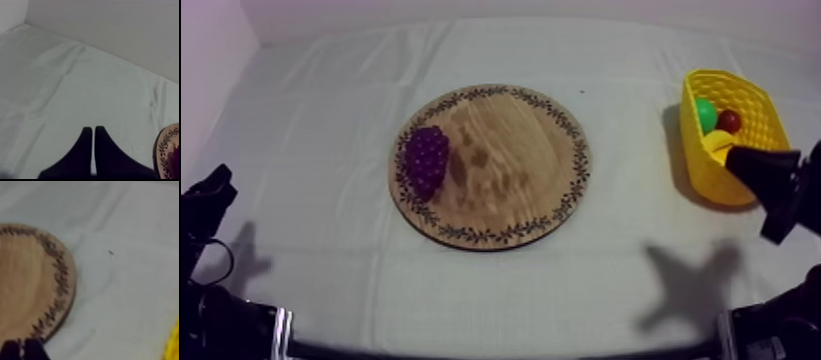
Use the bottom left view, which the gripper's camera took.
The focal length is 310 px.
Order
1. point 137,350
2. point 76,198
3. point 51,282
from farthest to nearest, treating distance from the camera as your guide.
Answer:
point 76,198 → point 51,282 → point 137,350

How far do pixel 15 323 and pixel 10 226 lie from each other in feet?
0.728

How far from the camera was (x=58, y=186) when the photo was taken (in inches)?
26.32

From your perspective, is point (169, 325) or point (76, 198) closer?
point (169, 325)

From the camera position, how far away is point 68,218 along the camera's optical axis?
1.899 feet

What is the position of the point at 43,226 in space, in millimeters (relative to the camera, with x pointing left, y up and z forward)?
(83, 80, 563)

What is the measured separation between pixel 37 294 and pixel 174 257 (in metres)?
0.226

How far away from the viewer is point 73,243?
0.523 m

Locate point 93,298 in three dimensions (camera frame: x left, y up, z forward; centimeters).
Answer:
(-0.6, -3.9, 43.5)

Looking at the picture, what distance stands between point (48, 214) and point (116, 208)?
0.433 ft

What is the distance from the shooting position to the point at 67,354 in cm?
37.1

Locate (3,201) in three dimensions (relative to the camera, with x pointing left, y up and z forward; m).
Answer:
(0.182, 0.150, 0.640)

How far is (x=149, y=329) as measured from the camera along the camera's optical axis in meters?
0.394

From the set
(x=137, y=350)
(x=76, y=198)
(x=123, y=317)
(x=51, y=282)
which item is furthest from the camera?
(x=76, y=198)

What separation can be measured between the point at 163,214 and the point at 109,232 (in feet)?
0.394

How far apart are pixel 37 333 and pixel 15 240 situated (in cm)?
20.5

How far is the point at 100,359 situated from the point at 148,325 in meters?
0.080

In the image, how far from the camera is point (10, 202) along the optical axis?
63.4 centimetres

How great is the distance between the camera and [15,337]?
1.257 feet

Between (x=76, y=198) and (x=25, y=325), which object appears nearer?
(x=25, y=325)

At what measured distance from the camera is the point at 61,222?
1.876ft

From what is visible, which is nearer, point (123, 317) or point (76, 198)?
point (123, 317)

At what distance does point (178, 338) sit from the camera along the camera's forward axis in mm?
287
